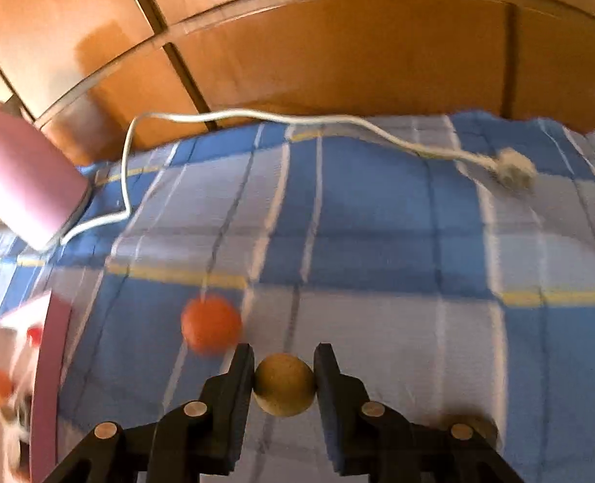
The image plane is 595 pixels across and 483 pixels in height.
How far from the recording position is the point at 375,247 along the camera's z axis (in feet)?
0.684

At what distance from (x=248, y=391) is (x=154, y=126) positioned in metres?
0.431

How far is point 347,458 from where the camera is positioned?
6.1cm

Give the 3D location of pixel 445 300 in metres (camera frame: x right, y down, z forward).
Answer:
(0.095, 0.036, 0.172)

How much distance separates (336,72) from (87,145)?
1.489ft

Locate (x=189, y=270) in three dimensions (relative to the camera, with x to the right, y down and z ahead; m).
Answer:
(-0.091, 0.023, 0.238)

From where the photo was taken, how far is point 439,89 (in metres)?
0.280

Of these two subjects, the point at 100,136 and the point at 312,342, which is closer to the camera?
the point at 312,342

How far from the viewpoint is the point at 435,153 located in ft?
0.796

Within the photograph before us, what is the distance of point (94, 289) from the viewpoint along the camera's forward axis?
0.252 metres

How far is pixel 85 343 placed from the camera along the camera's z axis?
0.215 metres

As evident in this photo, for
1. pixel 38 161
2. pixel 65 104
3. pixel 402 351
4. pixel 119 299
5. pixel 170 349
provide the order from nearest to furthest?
pixel 402 351 < pixel 170 349 < pixel 119 299 < pixel 38 161 < pixel 65 104

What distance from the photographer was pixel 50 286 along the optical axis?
0.934 ft

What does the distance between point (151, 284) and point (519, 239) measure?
0.290 m

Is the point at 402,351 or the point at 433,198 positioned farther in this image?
the point at 433,198

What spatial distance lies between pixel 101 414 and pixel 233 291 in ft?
0.500

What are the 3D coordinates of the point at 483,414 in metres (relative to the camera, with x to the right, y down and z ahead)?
(0.107, 0.093, 0.123)

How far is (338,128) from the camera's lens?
0.915ft

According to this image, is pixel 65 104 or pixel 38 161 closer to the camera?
pixel 38 161

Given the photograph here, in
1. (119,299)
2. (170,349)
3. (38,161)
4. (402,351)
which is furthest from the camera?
(38,161)

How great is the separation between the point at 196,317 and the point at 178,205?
6.45 inches

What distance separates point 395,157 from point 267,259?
0.130 meters

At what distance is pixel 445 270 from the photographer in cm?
18.4
